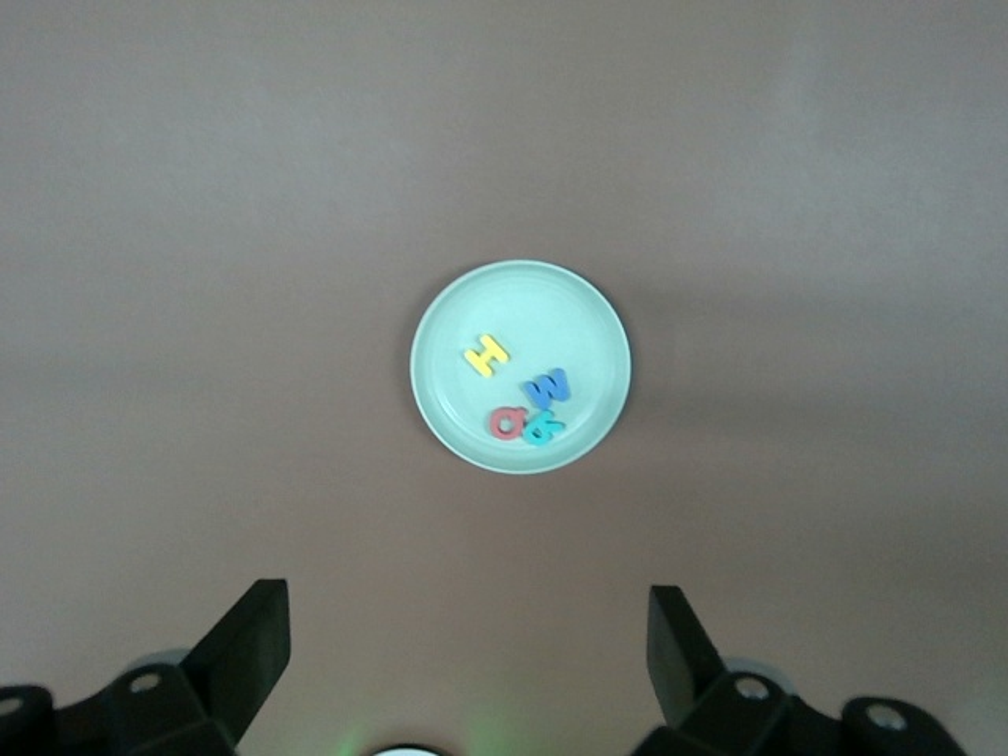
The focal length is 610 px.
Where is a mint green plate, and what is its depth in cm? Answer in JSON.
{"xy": [541, 311], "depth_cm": 56.9}
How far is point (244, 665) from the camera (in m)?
0.12
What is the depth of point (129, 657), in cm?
65.6
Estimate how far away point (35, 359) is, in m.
0.57
